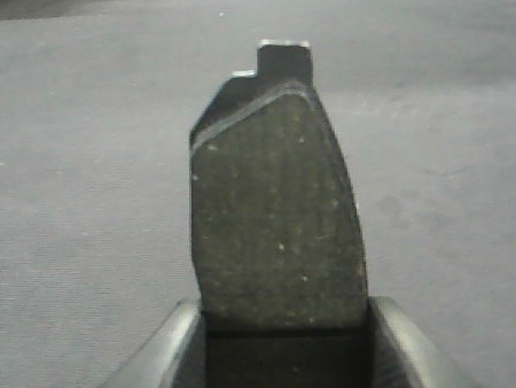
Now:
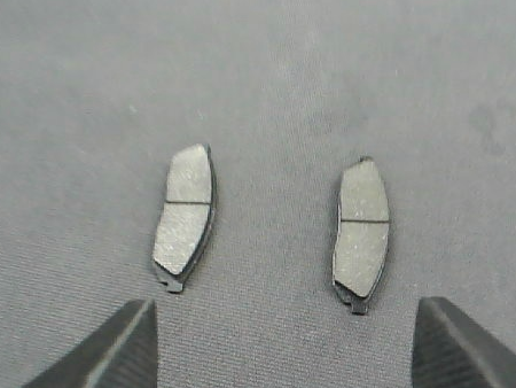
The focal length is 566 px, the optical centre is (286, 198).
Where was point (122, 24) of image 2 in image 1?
[80, 177]
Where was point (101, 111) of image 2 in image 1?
[55, 240]
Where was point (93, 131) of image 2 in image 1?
[45, 255]
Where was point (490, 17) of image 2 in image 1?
[389, 139]
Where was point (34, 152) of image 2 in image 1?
out of view
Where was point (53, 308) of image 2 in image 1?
out of view
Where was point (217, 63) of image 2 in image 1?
[161, 194]
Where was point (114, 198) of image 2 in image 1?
[58, 304]
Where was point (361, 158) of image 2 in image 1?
hidden
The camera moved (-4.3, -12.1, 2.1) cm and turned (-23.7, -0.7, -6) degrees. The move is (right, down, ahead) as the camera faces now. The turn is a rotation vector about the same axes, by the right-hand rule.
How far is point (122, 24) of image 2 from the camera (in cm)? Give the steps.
Same point in image 1: (80, 177)
Lens distortion: small
Without the rotation = (80, 177) rotated by (23.7, 0.7, 6) degrees = (81, -100)
Shift in y = -100 - 24 = -124 px
Pixels from centre = -100 - 198 = -298 px
Depth = (focal length · move down - pixels from centre · move ahead) / shift = (566 · (-12.1) - (-298) · 2.1) / (-124) = (-6848.6 - (-625.8)) / (-124) = -6222.8 / (-124) = 50.2 cm
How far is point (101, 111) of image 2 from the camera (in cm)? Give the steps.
Same point in image 1: (55, 240)
Lens distortion: small
Without the rotation = (55, 240) rotated by (23.7, 0.7, 6) degrees = (58, -28)
Shift in y = -28 - 111 = -139 px
Pixels from centre = -28 - 198 = -226 px
Depth = (focal length · move down - pixels from centre · move ahead) / shift = (566 · (-12.1) - (-226) · 2.1) / (-139) = (-6848.6 - (-474.6)) / (-139) = -6374 / (-139) = 45.9 cm
